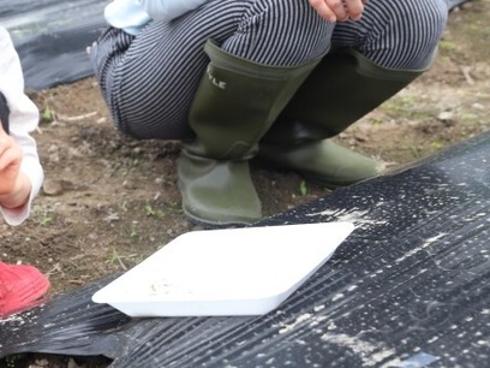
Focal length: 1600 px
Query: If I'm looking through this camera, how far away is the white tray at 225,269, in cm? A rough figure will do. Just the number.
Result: 169
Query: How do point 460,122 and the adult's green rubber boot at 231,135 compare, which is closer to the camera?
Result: adult's green rubber boot at 231,135
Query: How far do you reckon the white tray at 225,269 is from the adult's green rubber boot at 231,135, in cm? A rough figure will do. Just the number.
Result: 45
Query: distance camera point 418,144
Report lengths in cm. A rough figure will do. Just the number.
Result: 242
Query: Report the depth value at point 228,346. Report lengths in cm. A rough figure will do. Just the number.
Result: 152
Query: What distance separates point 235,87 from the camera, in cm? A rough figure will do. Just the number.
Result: 203
